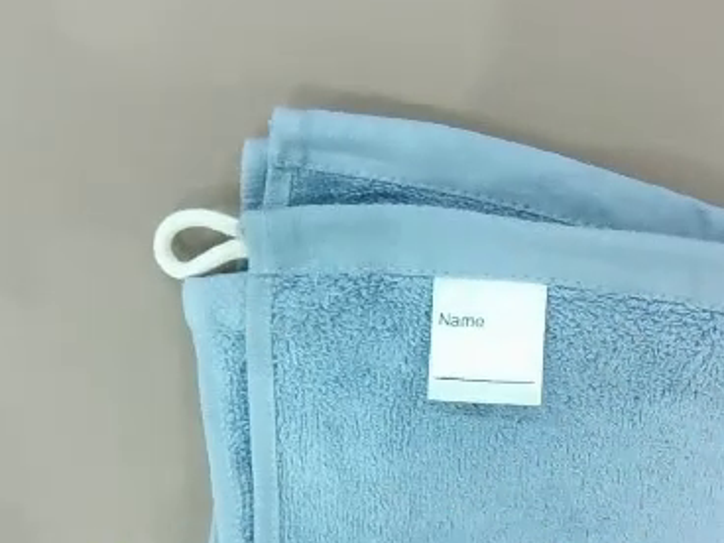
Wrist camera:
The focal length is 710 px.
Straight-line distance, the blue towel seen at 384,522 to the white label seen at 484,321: 7cm.
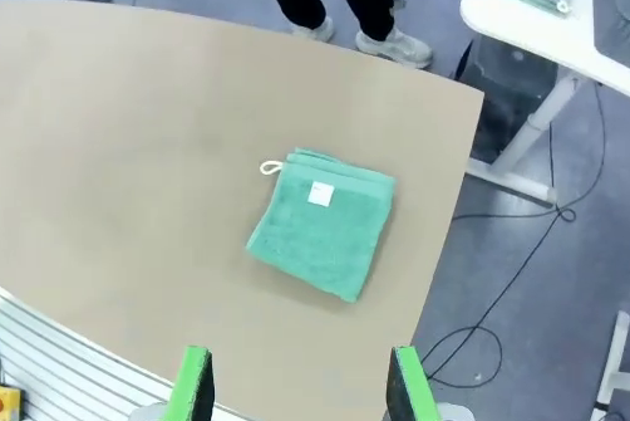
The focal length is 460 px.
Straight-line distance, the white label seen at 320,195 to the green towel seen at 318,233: 6cm.
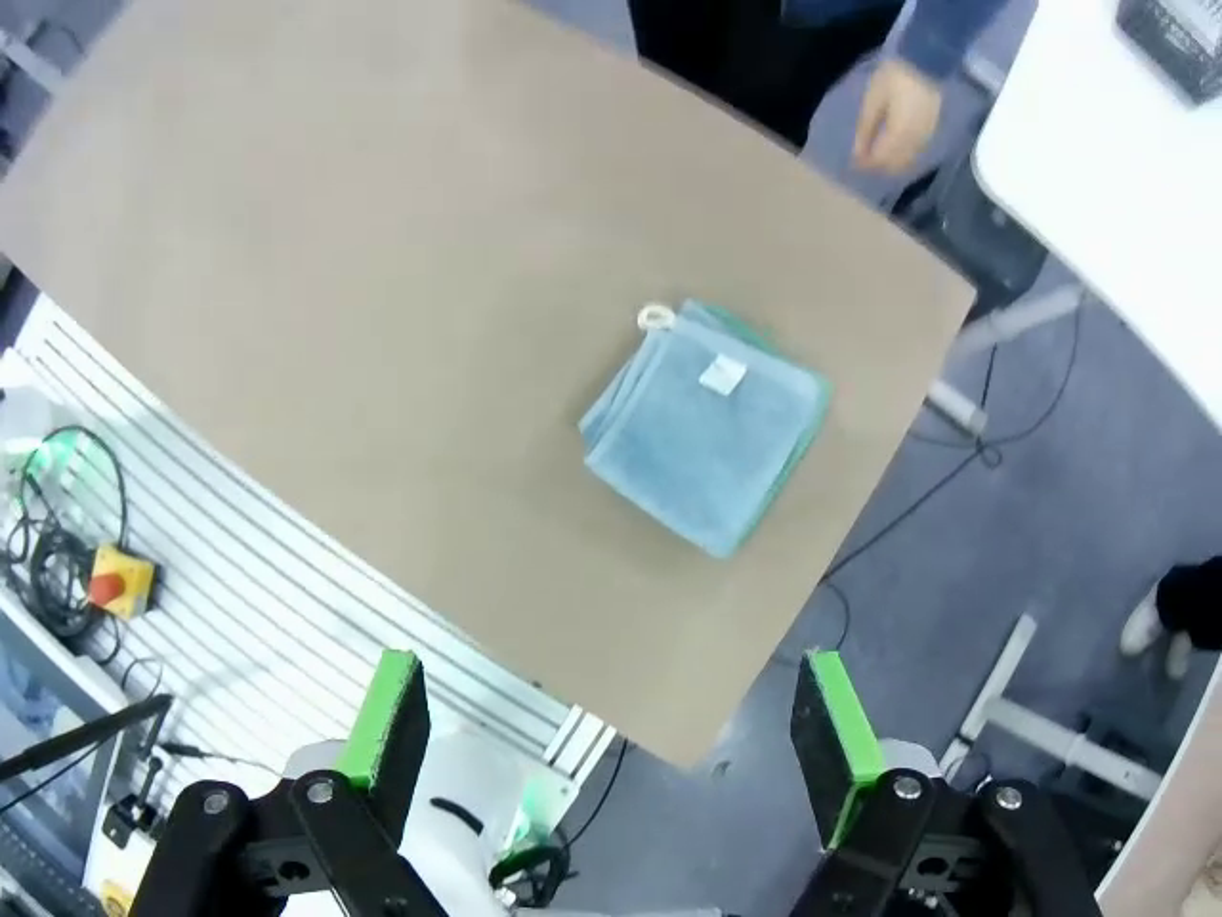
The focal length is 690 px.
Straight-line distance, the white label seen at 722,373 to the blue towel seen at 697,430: 6cm.
